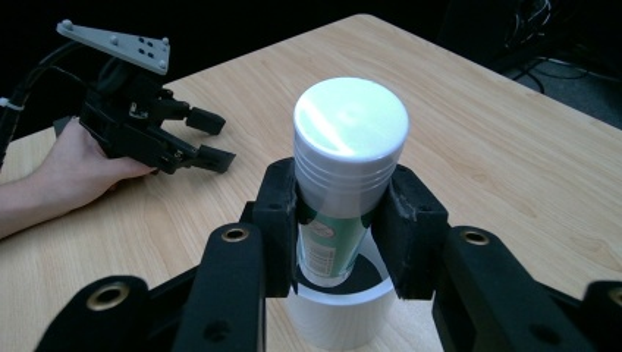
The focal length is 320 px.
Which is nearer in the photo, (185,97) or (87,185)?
(87,185)

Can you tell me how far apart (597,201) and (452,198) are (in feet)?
0.43

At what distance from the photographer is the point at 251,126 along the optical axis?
39.1 cm

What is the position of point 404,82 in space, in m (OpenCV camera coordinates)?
(0.128, -0.127, 0.435)

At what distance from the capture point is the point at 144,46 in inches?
10.24

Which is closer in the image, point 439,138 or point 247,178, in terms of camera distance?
point 247,178

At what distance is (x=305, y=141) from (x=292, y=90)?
38.3cm

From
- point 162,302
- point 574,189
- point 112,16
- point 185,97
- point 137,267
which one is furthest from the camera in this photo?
point 112,16

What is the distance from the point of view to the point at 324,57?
1.605ft

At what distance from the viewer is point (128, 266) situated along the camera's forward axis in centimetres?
27.5

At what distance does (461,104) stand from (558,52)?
176.8 centimetres

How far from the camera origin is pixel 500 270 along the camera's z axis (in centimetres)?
6.1

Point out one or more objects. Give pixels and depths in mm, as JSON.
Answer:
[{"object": "white cup", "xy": [341, 314], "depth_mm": 160}]

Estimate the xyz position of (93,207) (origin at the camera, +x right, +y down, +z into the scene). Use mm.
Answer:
(-220, 32, 320)

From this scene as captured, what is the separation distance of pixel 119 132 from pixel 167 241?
10.3cm

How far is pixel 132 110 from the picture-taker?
0.28m

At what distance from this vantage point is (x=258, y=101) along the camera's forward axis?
0.42m

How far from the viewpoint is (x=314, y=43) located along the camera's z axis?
522mm
